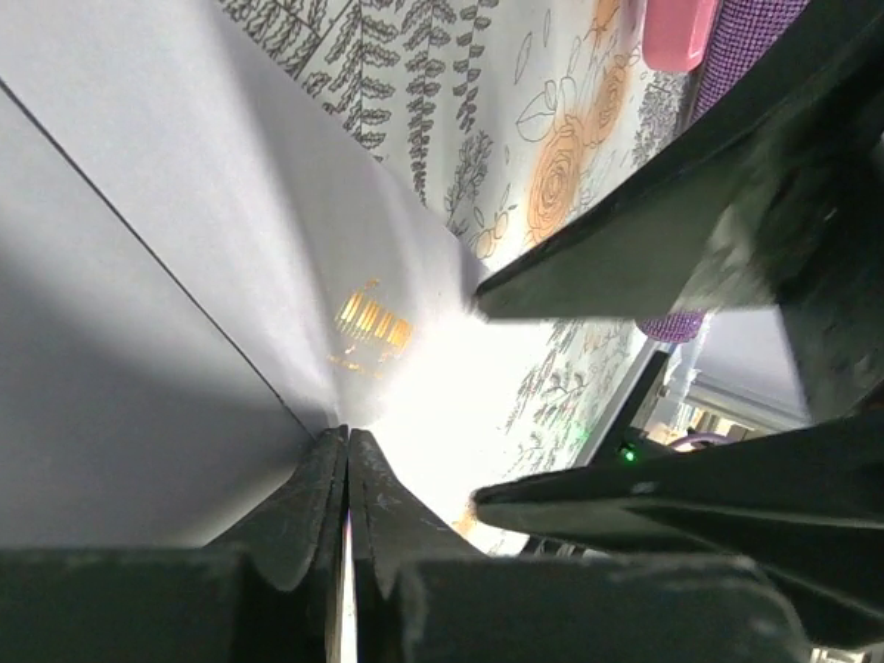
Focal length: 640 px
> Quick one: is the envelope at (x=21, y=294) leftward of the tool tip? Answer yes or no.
Yes.
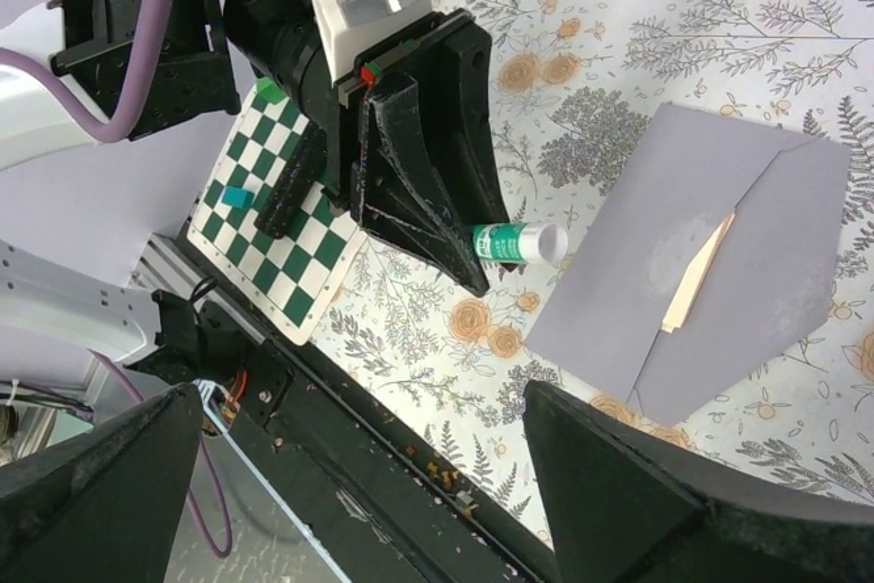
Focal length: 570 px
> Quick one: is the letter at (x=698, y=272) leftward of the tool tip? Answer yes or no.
No.
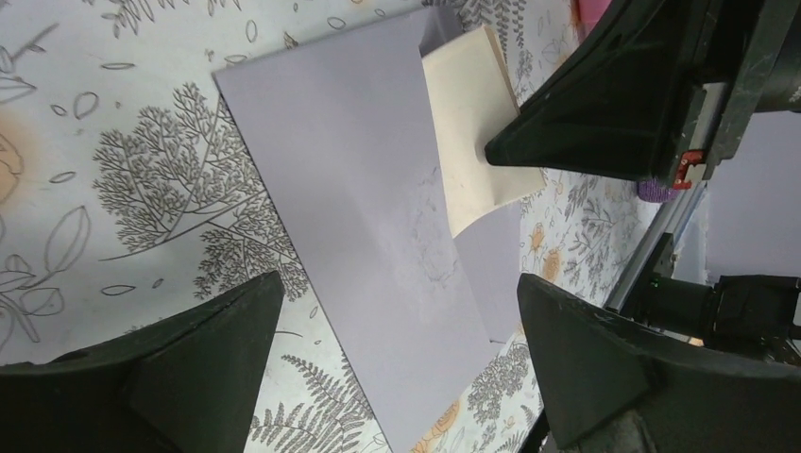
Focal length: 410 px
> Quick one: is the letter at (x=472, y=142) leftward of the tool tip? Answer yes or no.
No.
